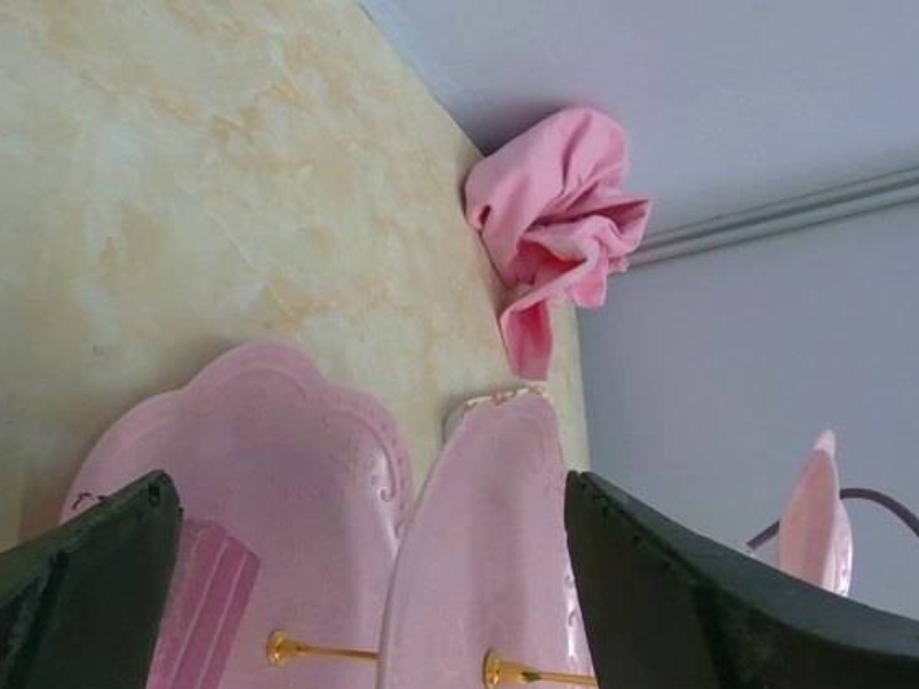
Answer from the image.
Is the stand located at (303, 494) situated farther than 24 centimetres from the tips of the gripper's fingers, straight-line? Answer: No
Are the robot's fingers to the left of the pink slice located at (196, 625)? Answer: No
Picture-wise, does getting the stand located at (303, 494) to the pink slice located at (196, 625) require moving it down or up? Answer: down
